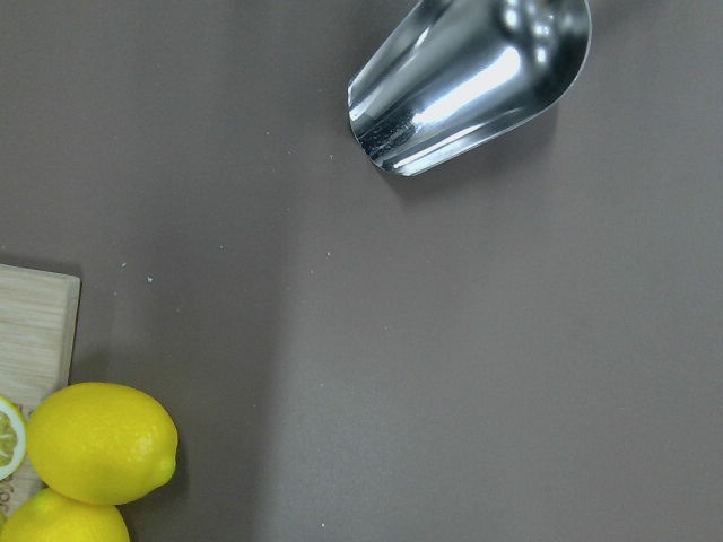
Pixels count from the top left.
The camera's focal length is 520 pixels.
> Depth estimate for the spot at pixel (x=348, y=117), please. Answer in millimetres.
341 mm
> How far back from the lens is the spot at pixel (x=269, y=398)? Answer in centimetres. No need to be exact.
35 cm
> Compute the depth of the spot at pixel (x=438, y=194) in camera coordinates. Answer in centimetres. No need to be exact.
34 cm
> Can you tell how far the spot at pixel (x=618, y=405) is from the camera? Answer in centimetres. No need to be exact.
35 cm
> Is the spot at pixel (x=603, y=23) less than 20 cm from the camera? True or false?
False
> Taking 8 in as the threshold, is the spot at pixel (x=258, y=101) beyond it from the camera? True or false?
True
